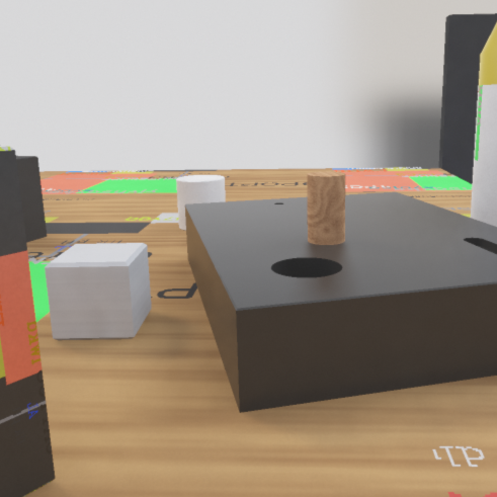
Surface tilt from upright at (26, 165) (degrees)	0
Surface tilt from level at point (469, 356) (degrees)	90
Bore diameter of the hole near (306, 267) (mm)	25
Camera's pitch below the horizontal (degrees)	15
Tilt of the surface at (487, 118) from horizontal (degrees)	90
